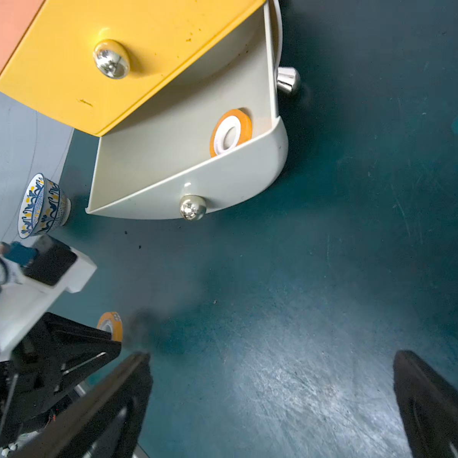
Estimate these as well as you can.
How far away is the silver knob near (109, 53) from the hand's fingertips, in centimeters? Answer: Approx. 21.6 cm.
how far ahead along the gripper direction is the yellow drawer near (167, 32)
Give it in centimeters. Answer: Approx. 15.6 cm.
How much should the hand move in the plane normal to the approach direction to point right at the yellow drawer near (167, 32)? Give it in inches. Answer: 2.9 in left; 4.7 in up.
